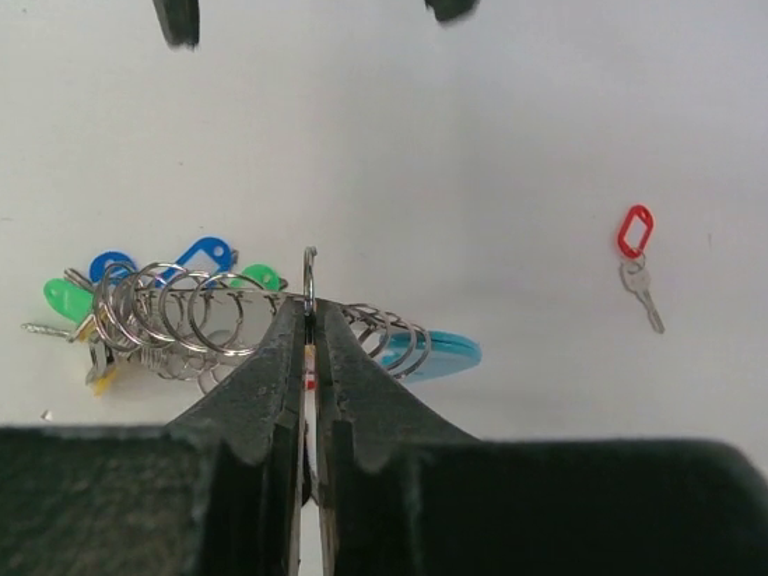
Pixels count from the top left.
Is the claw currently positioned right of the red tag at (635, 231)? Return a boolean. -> False
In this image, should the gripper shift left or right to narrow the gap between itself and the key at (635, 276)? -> Right.
